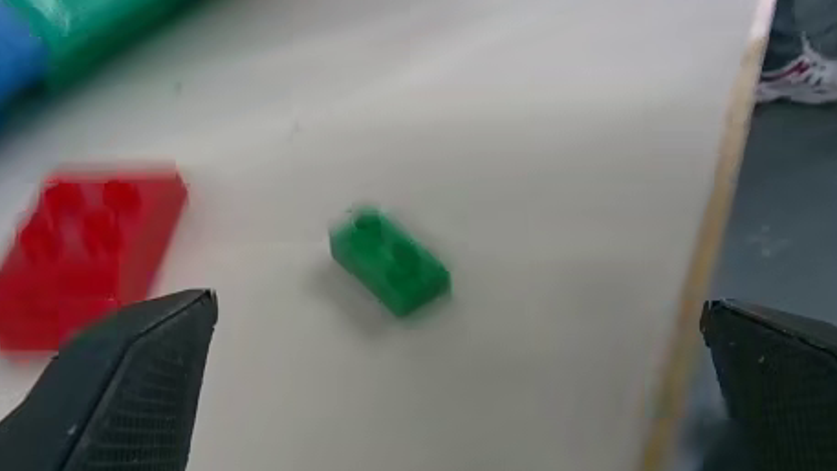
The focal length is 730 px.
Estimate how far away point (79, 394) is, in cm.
6.8
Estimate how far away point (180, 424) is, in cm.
8.8
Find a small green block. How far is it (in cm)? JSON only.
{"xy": [370, 244], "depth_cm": 18.7}
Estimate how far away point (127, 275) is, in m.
0.18
